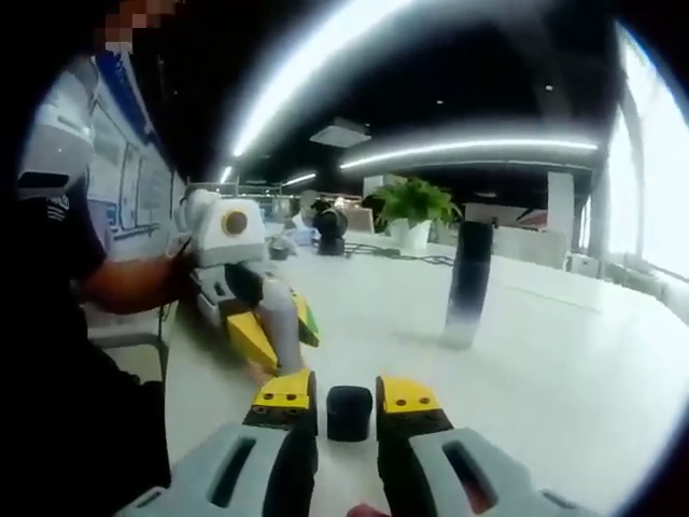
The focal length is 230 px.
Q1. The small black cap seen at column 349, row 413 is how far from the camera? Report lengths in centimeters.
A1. Roughly 9.9 centimeters.

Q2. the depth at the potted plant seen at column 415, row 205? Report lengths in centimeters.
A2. Roughly 90.1 centimeters.

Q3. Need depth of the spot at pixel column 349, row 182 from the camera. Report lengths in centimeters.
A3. Roughly 555.5 centimeters.

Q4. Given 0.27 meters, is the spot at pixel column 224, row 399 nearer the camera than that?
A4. Yes.

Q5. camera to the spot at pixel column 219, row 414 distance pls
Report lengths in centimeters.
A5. Roughly 10.2 centimeters.

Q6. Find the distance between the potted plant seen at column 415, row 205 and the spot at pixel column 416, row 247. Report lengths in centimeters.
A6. Roughly 19.2 centimeters.

